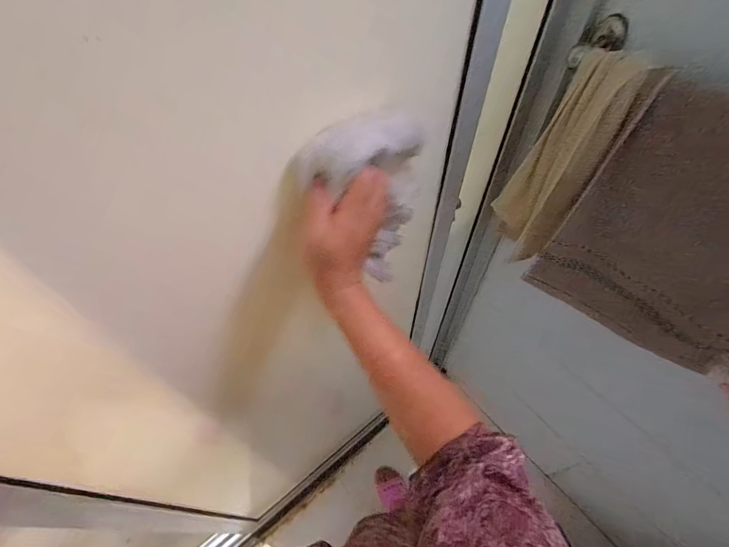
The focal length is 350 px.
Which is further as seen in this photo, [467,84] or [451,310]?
[451,310]

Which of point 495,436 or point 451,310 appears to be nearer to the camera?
point 495,436

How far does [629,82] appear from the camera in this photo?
16.92 inches

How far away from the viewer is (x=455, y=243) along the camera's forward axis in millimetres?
828

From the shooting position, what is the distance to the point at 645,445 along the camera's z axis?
1.994 ft

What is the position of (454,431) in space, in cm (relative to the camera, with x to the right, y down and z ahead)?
(8.5, 15.0, 32.7)

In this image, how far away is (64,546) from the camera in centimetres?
102.5

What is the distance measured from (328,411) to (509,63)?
1.161 m

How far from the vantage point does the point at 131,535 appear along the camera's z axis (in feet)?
3.601

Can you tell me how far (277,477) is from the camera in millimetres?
1190

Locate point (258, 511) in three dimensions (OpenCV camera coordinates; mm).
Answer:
(-347, 781, 1135)

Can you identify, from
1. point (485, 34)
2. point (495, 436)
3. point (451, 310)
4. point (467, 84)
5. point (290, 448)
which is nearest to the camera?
point (495, 436)

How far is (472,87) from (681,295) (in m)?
0.443

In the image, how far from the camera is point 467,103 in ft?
1.441

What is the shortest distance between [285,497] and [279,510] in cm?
3.6

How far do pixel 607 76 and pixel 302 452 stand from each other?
129.4cm

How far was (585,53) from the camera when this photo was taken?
464mm

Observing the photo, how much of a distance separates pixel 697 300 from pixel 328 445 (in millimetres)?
1125

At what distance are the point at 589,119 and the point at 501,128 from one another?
0.161m

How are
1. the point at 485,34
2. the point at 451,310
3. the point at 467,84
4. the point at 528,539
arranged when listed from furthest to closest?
the point at 451,310 → the point at 467,84 → the point at 485,34 → the point at 528,539

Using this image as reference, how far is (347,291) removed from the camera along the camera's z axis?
342 millimetres

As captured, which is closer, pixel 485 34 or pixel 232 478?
pixel 485 34

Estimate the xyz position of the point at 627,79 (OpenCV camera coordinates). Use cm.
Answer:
(32.5, -24.0, 42.7)
